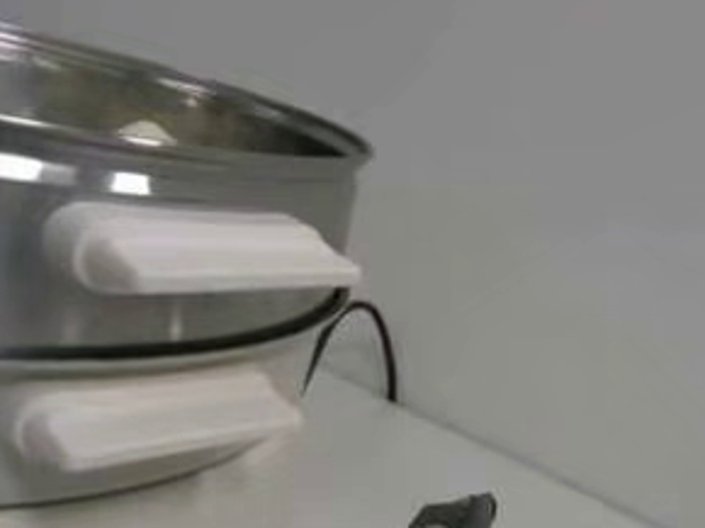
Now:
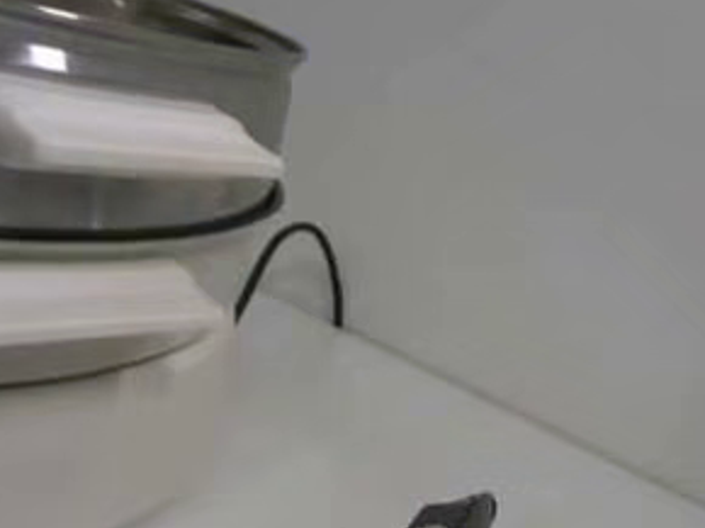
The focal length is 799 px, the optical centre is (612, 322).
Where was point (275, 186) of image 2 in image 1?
[348, 286]
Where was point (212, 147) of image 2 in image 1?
[294, 261]
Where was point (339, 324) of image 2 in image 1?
[393, 398]
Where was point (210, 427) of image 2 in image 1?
[280, 518]
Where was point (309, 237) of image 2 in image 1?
[365, 314]
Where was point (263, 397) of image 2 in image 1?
[326, 478]
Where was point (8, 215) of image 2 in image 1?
[100, 335]
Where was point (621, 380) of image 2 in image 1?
[679, 450]
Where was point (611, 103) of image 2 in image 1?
[661, 175]
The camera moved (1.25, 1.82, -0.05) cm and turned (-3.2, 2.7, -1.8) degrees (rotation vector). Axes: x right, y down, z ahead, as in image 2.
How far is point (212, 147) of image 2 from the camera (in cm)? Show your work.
In image 1: (294, 261)
Lens distortion: small
Without the rotation = (294, 261) rotated by (3.2, -2.7, 1.8) degrees = (250, 203)
Shift in y = 203 - 147 = 56 px
Pixels from centre = 203 - 322 = -119 px
Depth = (focal length * move down - pixels from centre * move ahead) / shift = (799 * 1.82 - (-119) * (-0.05)) / 56 = (1454.18 - 5.95) / 56 = 1448.23 / 56 = 25.9 cm
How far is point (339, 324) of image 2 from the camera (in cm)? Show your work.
In image 1: (393, 398)
Lens distortion: small
Without the rotation = (393, 398) rotated by (3.2, -2.7, 1.8) degrees = (351, 346)
Shift in y = 346 - 324 = 22 px
Pixels from centre = 346 - 322 = 24 px
Depth = (focal length * move down - pixels from centre * move ahead) / shift = (799 * 1.82 - 24 * (-0.05)) / 22 = (1454.18 - (-1.2)) / 22 = 1455.38 / 22 = 66.2 cm
